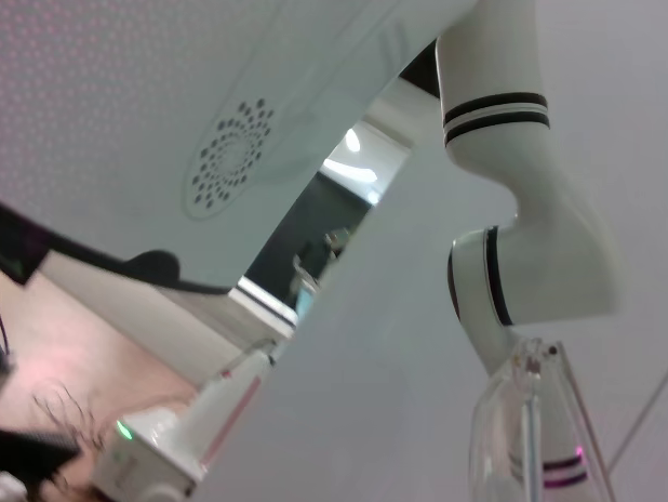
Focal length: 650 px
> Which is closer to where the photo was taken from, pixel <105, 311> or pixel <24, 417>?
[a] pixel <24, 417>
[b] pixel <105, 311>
a
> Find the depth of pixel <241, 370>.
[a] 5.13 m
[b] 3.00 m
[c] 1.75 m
c
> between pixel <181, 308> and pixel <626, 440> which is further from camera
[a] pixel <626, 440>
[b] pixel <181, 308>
b
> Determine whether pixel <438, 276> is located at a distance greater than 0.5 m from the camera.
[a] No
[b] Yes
b
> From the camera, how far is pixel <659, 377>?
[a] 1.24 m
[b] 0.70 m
b
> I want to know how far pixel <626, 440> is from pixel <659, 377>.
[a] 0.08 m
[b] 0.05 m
a
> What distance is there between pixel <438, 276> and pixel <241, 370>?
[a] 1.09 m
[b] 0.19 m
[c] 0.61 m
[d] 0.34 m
a
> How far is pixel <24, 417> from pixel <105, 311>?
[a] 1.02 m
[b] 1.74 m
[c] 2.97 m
a
